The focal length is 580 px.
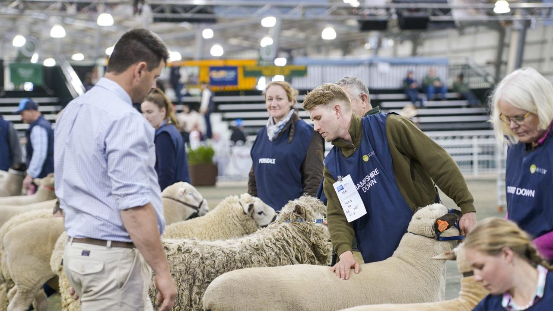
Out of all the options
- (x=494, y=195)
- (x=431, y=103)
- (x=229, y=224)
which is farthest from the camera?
(x=431, y=103)

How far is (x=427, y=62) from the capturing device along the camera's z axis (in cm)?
2650

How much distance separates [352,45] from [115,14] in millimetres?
19567

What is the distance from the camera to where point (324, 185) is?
3.27 metres

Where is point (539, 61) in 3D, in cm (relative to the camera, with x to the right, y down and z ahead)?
(1273, -456, 2794)

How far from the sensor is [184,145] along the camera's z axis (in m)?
5.20

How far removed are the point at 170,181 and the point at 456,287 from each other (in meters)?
2.97

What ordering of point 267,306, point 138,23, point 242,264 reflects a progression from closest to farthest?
point 267,306
point 242,264
point 138,23

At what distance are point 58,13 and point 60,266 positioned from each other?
53.7ft

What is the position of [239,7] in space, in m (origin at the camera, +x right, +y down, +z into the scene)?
(-1.26, -5.08, 19.78)

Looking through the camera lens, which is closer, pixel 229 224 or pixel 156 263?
pixel 156 263

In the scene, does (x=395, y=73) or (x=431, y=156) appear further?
(x=395, y=73)

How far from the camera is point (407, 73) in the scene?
26219 millimetres

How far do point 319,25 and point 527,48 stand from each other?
40.3ft

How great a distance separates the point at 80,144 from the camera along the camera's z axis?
7.14 feet

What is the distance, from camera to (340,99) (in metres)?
3.05

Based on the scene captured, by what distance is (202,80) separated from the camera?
79.1 feet

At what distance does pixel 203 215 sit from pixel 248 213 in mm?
638

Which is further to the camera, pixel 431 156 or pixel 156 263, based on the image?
pixel 431 156

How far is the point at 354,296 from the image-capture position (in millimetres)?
2848

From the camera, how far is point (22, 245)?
4.80m

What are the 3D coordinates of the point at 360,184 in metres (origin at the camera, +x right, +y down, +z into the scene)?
(0.45, 0.15, 3.10)

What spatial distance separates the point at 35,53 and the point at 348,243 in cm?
2498
